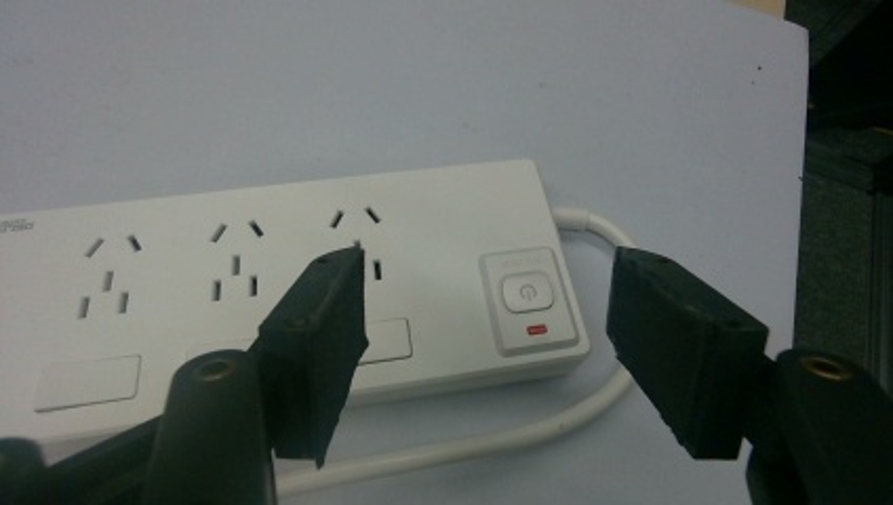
Find the distance between the power button at 529,297 and the camera.
Approx. 16.3 cm
Can you tell whether the power button at 529,297 is broader than 3 cm? (Y/N)
N
distance the power button at 529,297 and the power strip at 144,283
Approx. 13.7 cm
depth of the power strip
Approx. 16.2 cm
